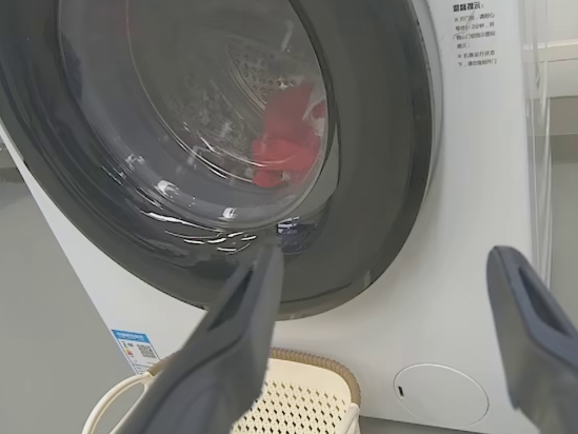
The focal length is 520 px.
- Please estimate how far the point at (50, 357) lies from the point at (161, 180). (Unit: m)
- Straight line: 0.555 meters.
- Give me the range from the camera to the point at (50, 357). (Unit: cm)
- Approximately 96.8 centimeters.
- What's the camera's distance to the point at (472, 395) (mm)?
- About 524 millimeters.
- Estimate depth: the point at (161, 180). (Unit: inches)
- Roughly 22.5 inches from the viewpoint.
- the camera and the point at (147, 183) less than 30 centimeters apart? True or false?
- False.
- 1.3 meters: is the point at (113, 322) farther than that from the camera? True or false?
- False.
